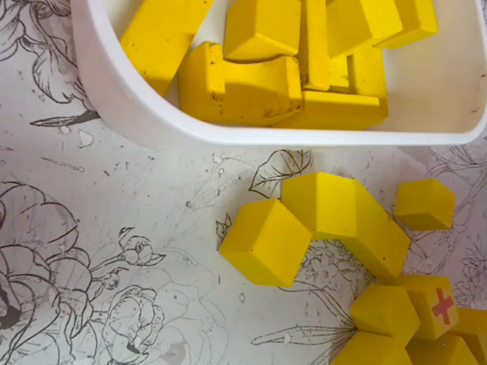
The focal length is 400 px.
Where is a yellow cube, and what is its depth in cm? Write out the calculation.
Pixel: (263, 247)
Opposite edges: (248, 278), (286, 208)
Apparent size = √((286 - 248)² + (278 - 208)²) = 80 px
True size ≈ 3.9 cm
Distance from the camera = focal length × true size / apparent size = 400 × 3.9 / 80 = 19.5 cm
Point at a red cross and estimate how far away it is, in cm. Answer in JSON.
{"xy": [443, 307], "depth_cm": 24.4}
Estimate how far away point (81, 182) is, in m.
0.183
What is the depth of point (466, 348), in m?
0.247
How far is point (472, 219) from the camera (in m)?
0.324
